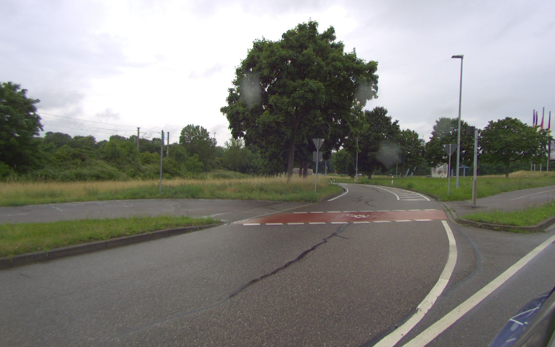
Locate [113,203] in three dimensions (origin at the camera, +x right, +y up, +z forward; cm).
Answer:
(-630, -110, 1164)

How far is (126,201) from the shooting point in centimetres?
1204

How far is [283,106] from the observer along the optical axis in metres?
17.6

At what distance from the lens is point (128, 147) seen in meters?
56.9

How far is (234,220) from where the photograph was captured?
971cm

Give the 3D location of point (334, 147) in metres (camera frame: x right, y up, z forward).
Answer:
(6.68, 2.94, 35.51)

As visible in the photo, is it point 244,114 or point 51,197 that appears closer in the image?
point 51,197

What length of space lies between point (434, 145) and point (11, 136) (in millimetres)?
75977

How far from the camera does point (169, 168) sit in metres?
60.2

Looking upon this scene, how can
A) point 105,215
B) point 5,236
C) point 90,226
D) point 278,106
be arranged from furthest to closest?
point 278,106 > point 105,215 > point 90,226 > point 5,236

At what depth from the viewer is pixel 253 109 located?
18.6m

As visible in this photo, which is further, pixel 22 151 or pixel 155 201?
pixel 22 151

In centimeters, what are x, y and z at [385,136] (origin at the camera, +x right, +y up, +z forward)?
(2157, 704, 6075)

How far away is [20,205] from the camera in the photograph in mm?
10043

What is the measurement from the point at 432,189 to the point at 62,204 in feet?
71.2

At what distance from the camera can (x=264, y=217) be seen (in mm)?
10499

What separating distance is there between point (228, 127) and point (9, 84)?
1342 inches

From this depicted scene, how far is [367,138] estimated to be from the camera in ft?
197

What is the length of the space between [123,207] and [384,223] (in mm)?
8914

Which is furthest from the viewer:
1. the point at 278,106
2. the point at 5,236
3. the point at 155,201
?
the point at 278,106

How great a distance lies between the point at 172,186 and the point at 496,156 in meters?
71.5

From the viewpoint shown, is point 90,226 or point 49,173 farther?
point 49,173

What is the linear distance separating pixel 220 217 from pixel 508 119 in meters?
74.3
